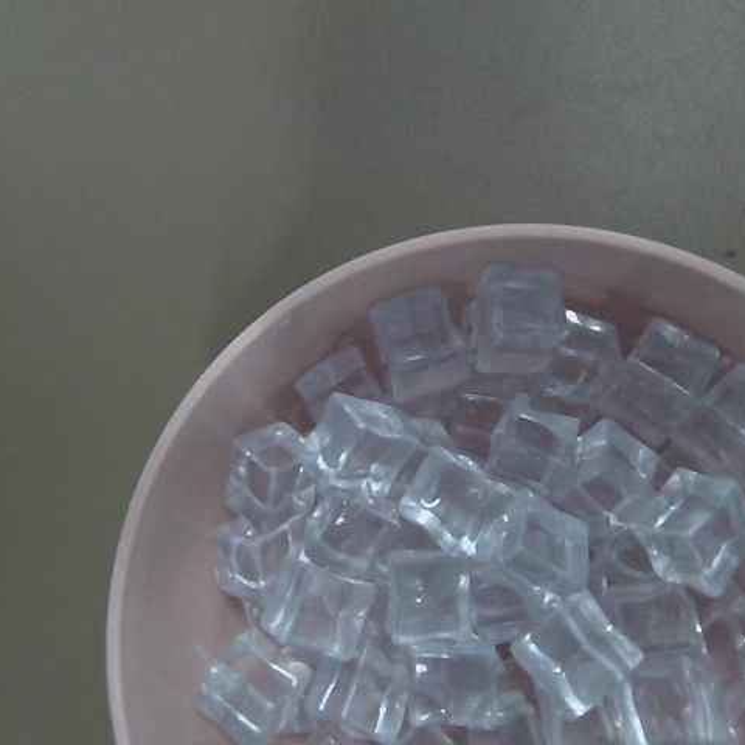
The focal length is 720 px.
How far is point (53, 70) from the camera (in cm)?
31.9
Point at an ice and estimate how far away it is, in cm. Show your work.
Pixel: (422, 349)
Edges: (405, 295), (436, 391)
Size in pixels = √((436 - 405)² + (391 - 295)²) = 101 px
Real size ≈ 2.9 cm
Depth = focal length × real size / size in pixels = 720 × 2.9 / 101 = 20.7 cm
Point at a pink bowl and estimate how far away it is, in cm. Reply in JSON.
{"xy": [171, 620], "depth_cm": 19.9}
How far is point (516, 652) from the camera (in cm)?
19.8
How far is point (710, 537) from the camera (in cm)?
18.7
